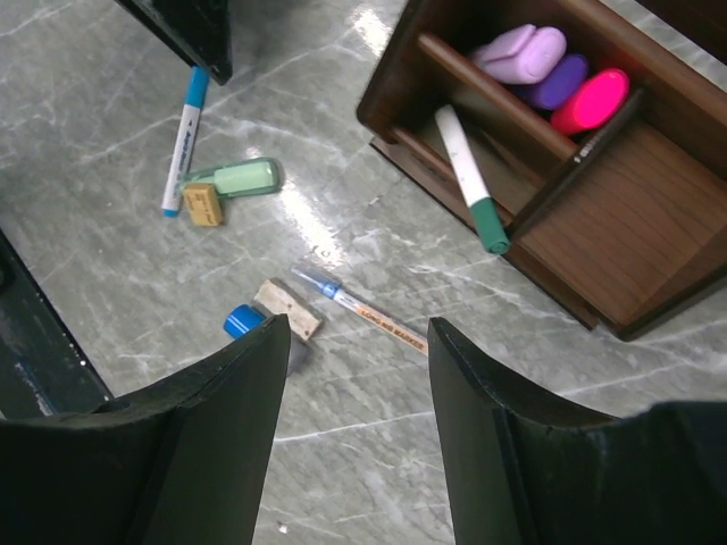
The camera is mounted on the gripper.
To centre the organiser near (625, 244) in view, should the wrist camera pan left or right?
right
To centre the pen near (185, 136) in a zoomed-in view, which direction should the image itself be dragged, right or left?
right
